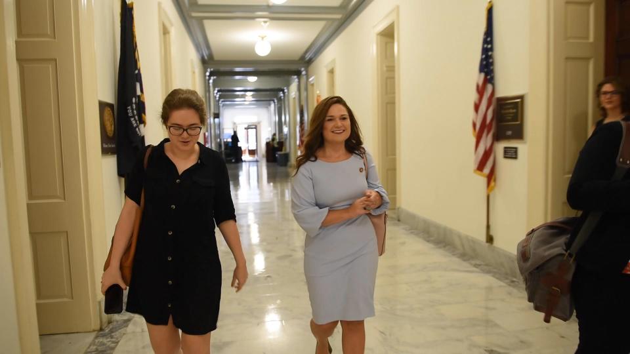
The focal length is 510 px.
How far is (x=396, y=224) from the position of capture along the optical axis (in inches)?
302

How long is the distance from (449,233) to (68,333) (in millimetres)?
4218

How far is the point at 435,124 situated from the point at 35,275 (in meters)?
4.75

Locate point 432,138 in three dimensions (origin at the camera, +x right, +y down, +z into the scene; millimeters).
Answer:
(1522, -499, 6578)

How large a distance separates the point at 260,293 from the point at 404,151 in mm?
3955

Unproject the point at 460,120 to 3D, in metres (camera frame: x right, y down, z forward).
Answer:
(1.66, -0.65, 5.78)

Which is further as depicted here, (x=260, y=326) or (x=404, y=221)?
(x=404, y=221)

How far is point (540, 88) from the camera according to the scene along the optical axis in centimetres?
414

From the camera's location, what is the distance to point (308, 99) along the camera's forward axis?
16.7 metres

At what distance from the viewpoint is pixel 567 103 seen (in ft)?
13.4

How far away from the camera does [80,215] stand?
11.5 ft

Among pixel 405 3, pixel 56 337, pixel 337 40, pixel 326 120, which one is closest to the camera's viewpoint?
pixel 326 120

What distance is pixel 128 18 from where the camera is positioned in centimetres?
444

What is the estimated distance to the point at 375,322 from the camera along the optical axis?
12.2ft

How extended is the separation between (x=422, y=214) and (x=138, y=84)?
4.19 metres

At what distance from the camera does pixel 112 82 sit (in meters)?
4.26

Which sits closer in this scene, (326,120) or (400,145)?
(326,120)

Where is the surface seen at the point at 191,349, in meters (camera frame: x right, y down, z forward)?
(-0.52, 0.73, 2.13)

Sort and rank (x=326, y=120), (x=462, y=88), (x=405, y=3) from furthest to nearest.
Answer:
1. (x=405, y=3)
2. (x=462, y=88)
3. (x=326, y=120)

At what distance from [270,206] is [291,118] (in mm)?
13631

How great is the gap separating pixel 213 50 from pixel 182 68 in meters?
5.11

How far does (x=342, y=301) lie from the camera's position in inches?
97.6

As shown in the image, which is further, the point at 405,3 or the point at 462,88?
the point at 405,3
